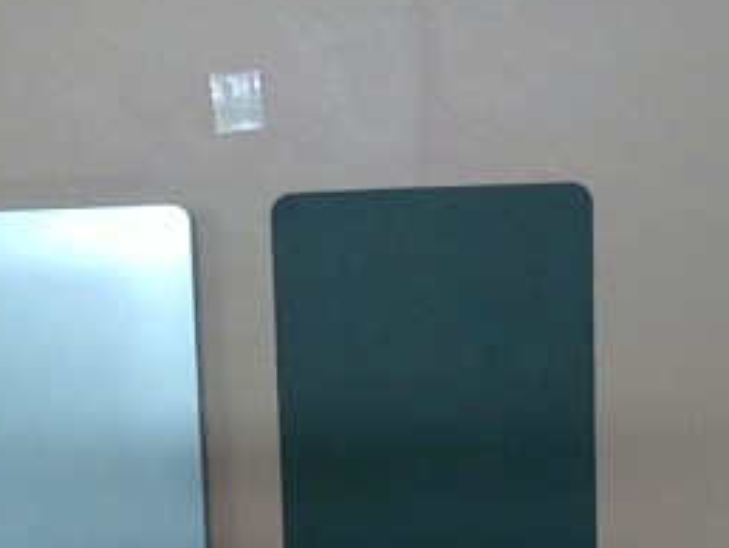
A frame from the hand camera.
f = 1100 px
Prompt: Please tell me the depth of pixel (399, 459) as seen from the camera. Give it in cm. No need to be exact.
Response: 57

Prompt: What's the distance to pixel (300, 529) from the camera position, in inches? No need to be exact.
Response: 22

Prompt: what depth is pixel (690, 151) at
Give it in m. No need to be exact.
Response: 0.57

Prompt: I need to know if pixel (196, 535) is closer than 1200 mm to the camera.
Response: Yep

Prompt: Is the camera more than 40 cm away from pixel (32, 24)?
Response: Yep

